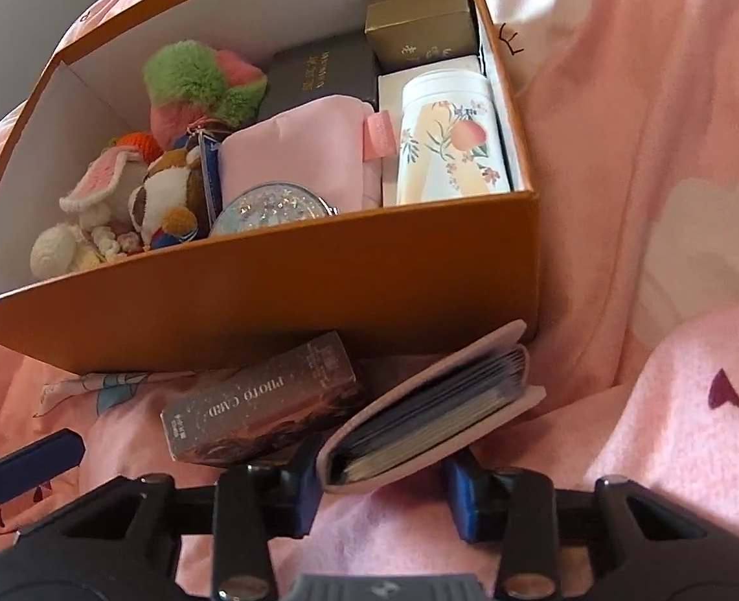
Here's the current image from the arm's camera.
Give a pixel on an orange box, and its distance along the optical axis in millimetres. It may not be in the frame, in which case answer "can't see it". x=267, y=291, 162 millimetres
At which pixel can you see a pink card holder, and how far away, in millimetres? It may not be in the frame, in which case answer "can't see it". x=436, y=407, 118 millimetres
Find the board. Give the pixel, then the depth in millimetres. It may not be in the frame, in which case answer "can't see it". can't see it
